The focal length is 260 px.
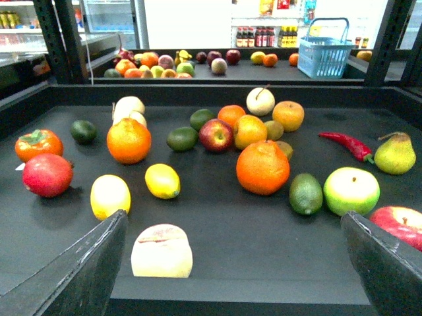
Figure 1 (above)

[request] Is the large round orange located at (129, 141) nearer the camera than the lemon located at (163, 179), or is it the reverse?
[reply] the lemon
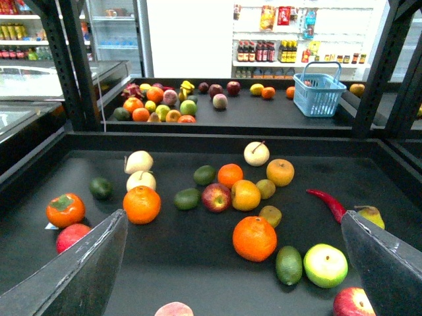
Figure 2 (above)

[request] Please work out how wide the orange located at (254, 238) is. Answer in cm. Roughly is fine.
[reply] 10 cm
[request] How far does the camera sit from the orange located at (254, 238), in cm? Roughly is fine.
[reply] 56 cm
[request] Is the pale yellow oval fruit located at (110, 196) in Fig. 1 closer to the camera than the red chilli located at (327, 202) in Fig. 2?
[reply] yes
